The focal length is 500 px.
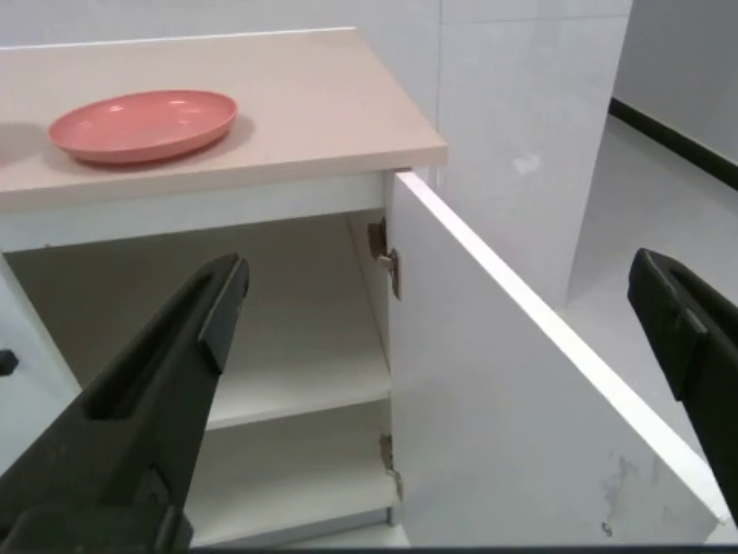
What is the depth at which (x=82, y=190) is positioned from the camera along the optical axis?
0.440 meters

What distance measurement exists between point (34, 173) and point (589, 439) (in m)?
0.496

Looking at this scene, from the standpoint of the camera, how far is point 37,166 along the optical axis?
470mm

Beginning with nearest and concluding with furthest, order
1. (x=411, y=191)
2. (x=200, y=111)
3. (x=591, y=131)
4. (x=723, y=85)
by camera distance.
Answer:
(x=411, y=191)
(x=200, y=111)
(x=591, y=131)
(x=723, y=85)

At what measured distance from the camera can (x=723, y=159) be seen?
5.662ft

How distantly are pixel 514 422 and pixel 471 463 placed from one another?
0.124 metres

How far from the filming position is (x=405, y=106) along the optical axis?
0.555 m

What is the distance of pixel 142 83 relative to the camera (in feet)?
2.219

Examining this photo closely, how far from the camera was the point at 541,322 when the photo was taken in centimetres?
30.6

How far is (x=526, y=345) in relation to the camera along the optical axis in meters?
0.323

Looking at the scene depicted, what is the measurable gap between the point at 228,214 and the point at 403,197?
0.169m

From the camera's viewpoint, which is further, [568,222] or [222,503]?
[568,222]

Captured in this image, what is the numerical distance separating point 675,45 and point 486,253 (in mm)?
2032

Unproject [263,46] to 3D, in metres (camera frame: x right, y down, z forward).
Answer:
(-0.175, -0.378, 0.828)

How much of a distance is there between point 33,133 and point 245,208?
0.255 metres

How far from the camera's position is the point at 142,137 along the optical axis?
514mm

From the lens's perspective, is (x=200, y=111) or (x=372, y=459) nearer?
(x=200, y=111)

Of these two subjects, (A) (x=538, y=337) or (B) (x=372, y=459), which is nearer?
(A) (x=538, y=337)

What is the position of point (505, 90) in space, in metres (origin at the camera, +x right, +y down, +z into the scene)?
(0.296, -0.410, 1.074)

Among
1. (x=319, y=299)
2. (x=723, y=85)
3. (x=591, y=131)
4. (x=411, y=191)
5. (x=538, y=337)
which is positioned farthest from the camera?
(x=723, y=85)

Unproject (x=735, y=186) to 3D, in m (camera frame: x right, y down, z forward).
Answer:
(1.311, -0.323, 1.689)

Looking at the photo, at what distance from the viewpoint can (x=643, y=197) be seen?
1690 mm

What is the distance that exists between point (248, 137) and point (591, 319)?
1111 mm
